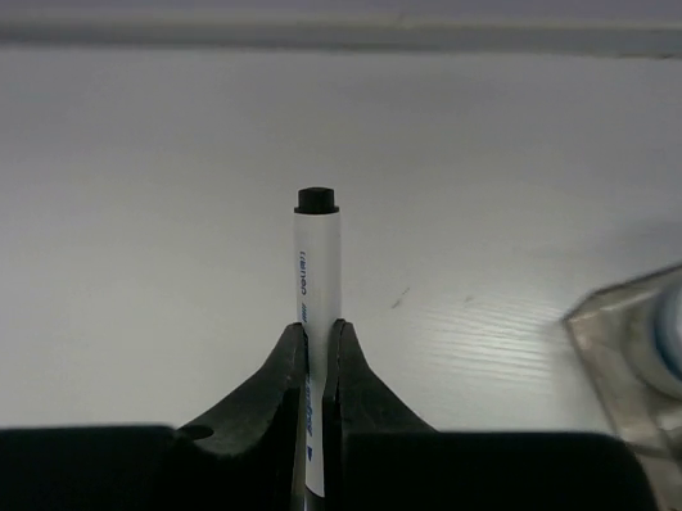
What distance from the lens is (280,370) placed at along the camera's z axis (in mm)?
106

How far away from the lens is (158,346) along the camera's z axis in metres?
0.35

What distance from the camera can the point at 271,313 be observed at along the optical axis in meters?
0.34

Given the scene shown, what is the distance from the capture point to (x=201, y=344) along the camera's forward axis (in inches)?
13.50

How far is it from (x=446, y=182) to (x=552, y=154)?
0.242ft

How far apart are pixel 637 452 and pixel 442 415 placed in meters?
0.10

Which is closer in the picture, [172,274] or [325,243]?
[325,243]

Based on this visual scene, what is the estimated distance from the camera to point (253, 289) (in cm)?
34.9

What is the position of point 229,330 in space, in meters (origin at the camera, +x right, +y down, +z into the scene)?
(-0.076, 0.051, 0.343)

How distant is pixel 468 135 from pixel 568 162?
0.07 meters

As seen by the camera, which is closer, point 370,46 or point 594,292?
point 594,292

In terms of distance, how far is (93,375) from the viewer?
0.35 m

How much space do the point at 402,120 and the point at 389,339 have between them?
16.1 centimetres

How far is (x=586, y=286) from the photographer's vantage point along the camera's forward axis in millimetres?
312

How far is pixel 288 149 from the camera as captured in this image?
38.2cm

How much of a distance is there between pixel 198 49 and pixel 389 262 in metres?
0.25

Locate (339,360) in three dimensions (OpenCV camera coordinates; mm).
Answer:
(0, 23, 112)

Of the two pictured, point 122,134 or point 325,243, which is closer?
point 325,243

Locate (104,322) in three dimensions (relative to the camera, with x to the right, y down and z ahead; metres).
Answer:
(-0.170, 0.048, 0.361)

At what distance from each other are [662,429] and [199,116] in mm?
374

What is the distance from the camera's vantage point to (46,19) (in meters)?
0.47

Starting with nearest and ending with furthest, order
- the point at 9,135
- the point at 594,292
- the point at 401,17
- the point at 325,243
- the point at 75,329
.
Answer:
the point at 325,243 → the point at 594,292 → the point at 75,329 → the point at 401,17 → the point at 9,135

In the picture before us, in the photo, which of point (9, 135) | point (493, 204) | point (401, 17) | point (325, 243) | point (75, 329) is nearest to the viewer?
point (325, 243)
